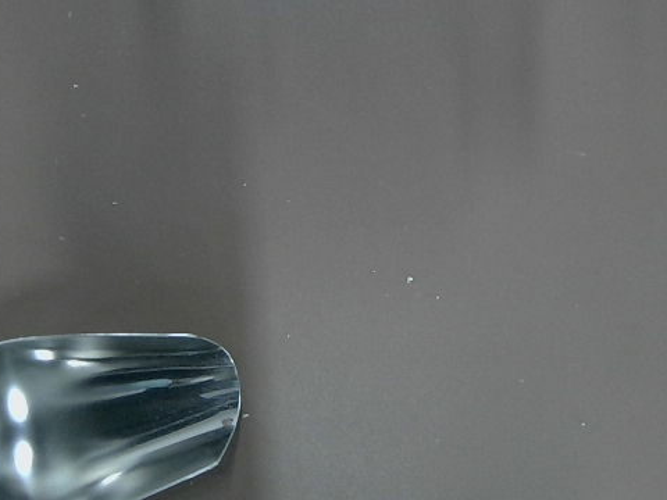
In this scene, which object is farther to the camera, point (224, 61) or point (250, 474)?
point (250, 474)

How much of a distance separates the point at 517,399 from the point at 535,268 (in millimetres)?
70

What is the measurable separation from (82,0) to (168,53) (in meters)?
0.05

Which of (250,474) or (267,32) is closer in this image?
(267,32)

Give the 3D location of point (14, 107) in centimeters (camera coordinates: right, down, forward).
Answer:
(-16.7, -7.5, 33.5)

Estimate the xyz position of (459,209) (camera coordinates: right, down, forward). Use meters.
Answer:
(0.066, -0.022, 0.335)

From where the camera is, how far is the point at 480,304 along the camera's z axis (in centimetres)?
34.0

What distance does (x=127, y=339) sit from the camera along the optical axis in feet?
1.09

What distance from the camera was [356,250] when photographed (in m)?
0.34

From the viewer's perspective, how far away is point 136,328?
0.35m

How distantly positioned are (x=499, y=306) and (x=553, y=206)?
5.9 centimetres

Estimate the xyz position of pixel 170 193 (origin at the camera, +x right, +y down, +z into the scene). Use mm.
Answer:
(-86, -30, 338)

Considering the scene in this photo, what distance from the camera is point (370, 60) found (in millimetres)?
328

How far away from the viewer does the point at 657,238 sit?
0.33 metres

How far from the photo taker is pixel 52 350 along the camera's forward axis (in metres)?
0.32

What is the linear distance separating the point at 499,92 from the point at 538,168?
45 millimetres

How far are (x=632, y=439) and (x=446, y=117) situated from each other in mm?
198

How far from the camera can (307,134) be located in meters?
0.33

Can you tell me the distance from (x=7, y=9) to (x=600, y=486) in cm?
40.3

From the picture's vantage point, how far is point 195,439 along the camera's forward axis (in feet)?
1.12
